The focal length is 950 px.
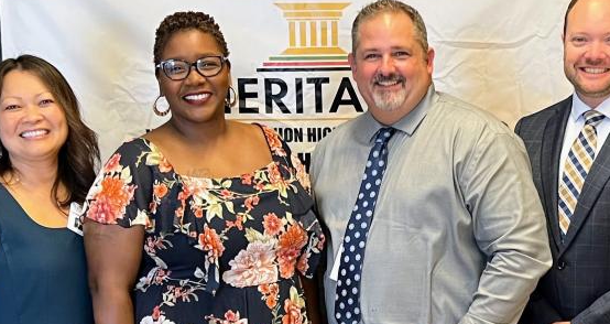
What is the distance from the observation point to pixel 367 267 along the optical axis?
6.82ft

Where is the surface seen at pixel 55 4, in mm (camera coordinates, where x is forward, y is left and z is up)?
(3339, 810, 512)

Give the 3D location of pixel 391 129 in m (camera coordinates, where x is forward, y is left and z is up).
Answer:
(2.18, -0.20, 0.07)

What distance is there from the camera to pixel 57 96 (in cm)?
222

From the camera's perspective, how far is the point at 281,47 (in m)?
3.39

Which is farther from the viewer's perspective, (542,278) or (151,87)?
(151,87)

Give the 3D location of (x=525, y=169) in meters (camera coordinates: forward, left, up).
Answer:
(2.10, -0.49, -0.01)

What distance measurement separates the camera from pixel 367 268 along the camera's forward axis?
2.08 m

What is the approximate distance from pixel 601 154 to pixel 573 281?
0.99 feet

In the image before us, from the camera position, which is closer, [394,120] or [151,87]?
[394,120]

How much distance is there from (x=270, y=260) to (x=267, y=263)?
0.01 metres

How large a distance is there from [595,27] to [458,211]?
0.54 metres

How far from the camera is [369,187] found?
2.14 meters

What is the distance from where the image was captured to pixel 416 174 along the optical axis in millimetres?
2087

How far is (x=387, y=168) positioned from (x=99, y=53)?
5.06ft

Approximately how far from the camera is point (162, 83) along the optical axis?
2148 mm

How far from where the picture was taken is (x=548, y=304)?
7.20 ft

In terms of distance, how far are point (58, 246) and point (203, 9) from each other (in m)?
1.45

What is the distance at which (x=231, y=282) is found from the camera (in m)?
2.06

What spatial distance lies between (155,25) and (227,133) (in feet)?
4.16

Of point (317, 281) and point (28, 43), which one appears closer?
point (317, 281)
